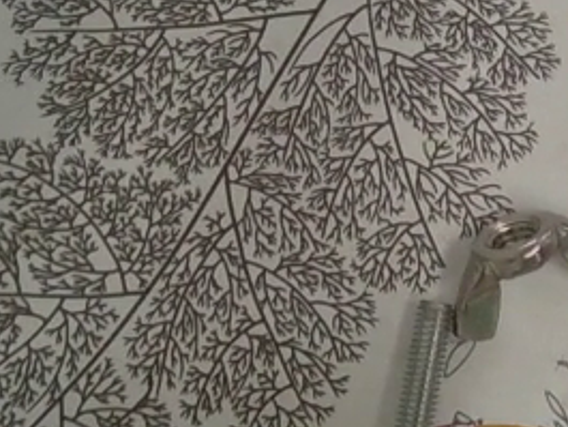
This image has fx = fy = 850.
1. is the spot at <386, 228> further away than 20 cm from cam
No
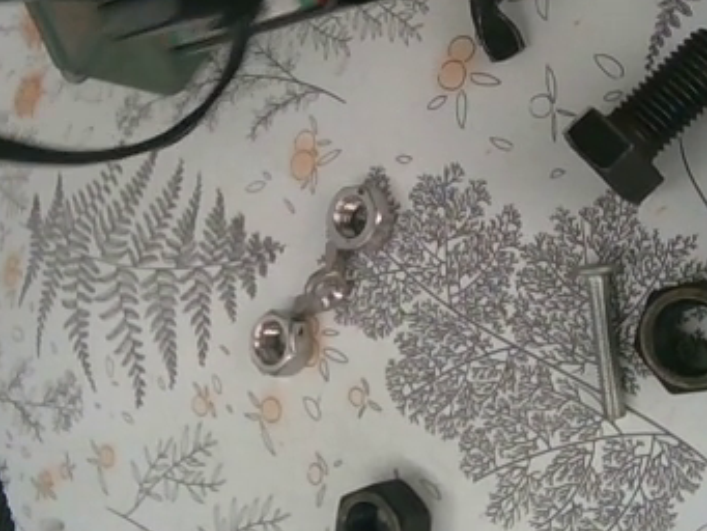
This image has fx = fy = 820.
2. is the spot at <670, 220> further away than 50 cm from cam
No
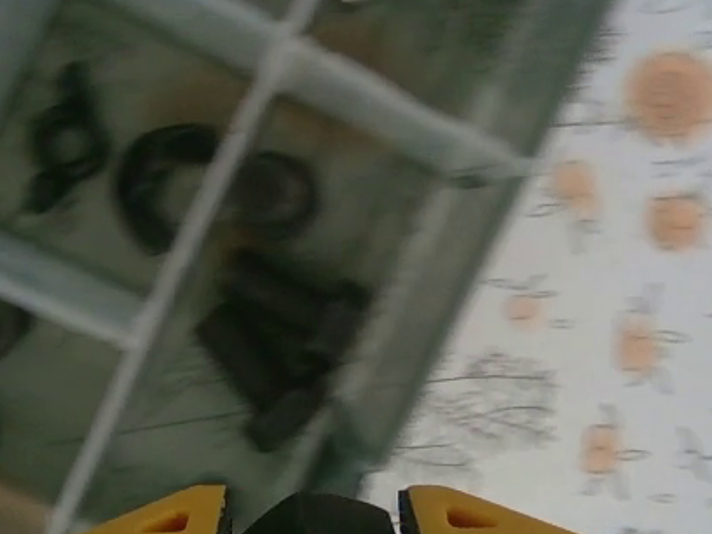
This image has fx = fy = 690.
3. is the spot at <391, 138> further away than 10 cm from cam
Yes
